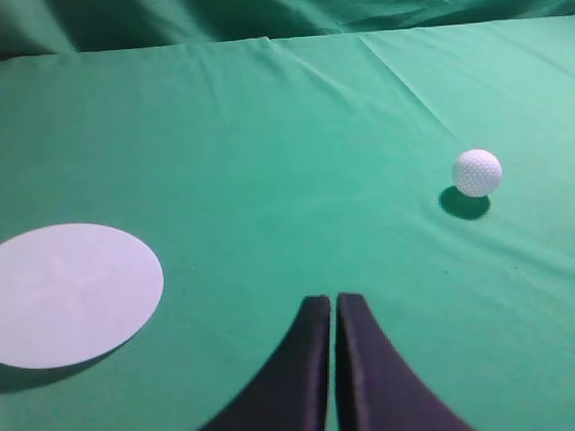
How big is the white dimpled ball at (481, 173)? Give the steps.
Real size ≈ 3.8 cm
Opposite edges: (452, 173), (501, 173)
Apparent size = 501 - 452 = 49 px
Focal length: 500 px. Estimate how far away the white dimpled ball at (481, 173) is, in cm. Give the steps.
Depth = focal length × real size / apparent size = 500 × 3.8 / 49 = 38.8 cm
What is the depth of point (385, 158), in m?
0.473
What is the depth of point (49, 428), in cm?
26.2
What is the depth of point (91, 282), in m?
0.332
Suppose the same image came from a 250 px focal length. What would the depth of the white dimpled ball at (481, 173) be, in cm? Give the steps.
Depth = focal length × real size / apparent size = 250 × 3.8 / 49 = 19.4 cm
